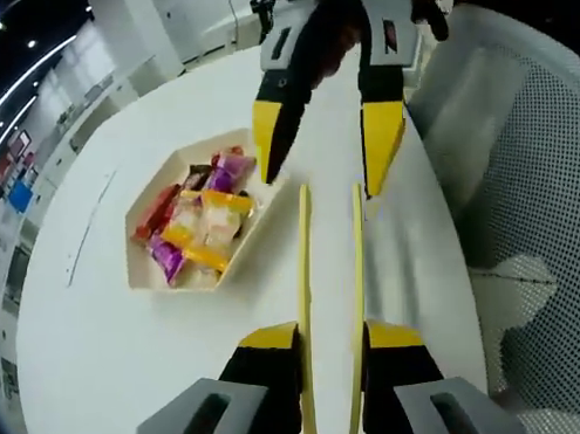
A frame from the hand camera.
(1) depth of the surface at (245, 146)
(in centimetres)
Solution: Looks like 29.4 centimetres.
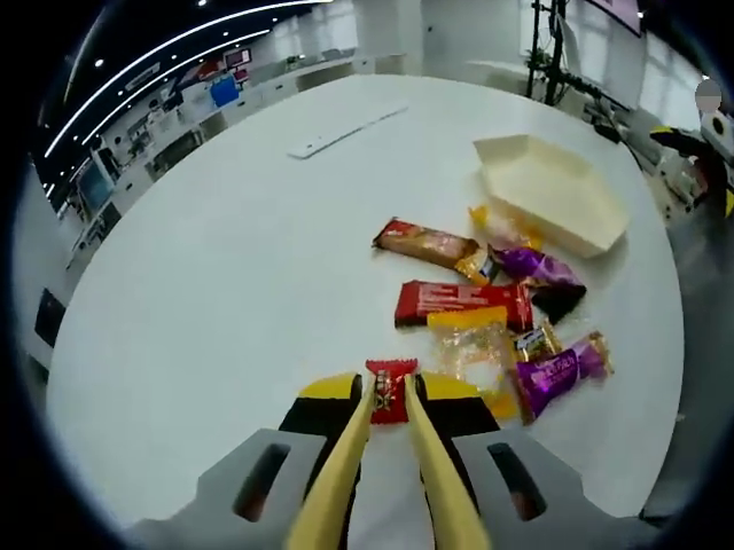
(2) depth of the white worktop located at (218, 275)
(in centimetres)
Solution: Looks like 20.7 centimetres.
